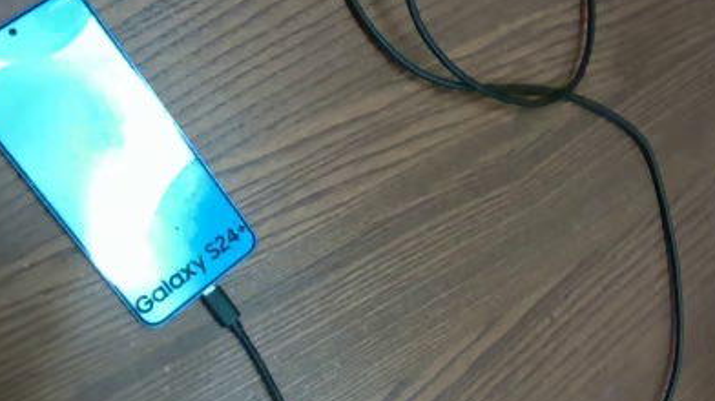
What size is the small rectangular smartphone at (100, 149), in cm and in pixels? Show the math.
True size ≈ 15.6 cm
Edges: (4, 24), (206, 288)
Apparent size = √((206 − 4)² + (288 − 24)²) = 332 px
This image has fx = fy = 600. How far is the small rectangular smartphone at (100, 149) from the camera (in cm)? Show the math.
Distance from the camera = focal length × true size ÷ apparent size = 600 × 15.6 ÷ 332 = 28.2 cm
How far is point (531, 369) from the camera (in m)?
0.392
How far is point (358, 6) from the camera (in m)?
0.334
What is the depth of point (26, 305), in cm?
28.9
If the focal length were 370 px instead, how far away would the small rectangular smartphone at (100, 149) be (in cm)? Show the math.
Distance from the camera = focal length × true size ÷ apparent size = 370 × 15.6 ÷ 332 = 17.4 cm
